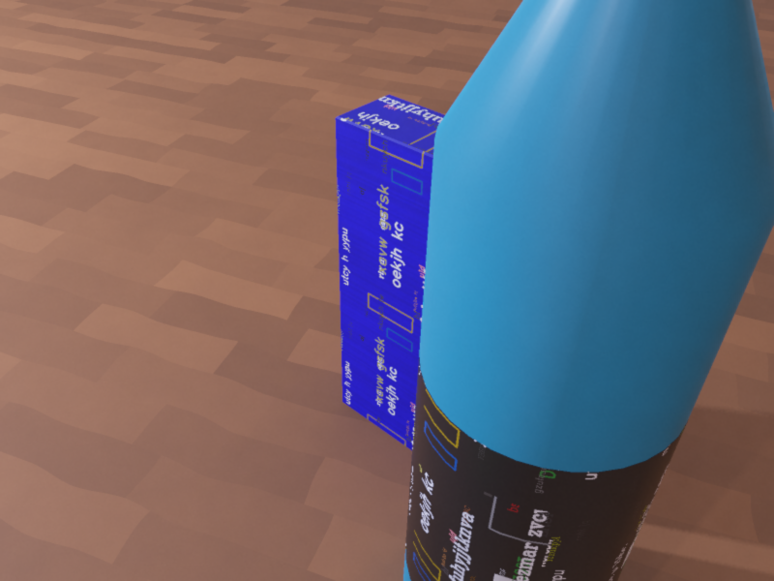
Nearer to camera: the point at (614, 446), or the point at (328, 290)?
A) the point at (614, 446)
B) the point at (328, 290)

A)

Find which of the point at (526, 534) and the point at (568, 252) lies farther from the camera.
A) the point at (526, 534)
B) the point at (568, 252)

A)

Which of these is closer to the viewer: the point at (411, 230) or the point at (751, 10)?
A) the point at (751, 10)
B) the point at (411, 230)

A)

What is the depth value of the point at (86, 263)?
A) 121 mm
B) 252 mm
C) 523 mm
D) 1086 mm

C)

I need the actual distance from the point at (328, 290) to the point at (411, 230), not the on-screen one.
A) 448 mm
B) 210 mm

B)

